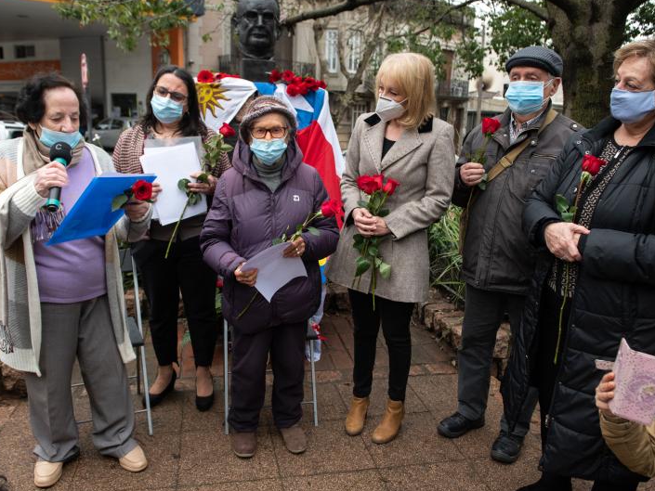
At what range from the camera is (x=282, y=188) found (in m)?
2.70

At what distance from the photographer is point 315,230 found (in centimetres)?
257

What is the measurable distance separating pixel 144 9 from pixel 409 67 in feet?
21.8

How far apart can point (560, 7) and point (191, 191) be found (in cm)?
427

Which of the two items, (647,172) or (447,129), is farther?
(447,129)

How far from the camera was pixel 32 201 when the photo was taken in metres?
2.21

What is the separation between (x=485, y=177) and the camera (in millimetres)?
2767

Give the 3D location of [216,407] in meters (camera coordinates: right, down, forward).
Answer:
(-0.70, 1.01, 3.33)

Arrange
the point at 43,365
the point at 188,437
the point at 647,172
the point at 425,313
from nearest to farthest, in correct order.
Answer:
1. the point at 647,172
2. the point at 43,365
3. the point at 188,437
4. the point at 425,313

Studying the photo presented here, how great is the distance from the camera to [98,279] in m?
2.56

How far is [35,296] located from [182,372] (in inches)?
62.8

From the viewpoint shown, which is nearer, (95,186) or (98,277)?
(95,186)

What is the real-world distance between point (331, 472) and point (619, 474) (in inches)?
52.8

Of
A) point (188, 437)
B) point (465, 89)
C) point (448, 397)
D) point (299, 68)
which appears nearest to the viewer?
point (188, 437)

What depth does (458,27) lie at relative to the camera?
10795mm

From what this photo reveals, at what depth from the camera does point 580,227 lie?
2079 mm

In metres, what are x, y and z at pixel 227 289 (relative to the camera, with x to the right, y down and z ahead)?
(-0.52, 0.22, 2.74)

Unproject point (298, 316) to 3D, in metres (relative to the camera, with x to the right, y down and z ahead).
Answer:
(-0.15, 0.36, 2.74)

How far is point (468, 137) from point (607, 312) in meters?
1.34

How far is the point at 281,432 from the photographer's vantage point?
9.78 feet

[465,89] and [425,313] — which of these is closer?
[425,313]

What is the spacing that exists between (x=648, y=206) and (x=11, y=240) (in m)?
2.58

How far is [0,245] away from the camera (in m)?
2.25
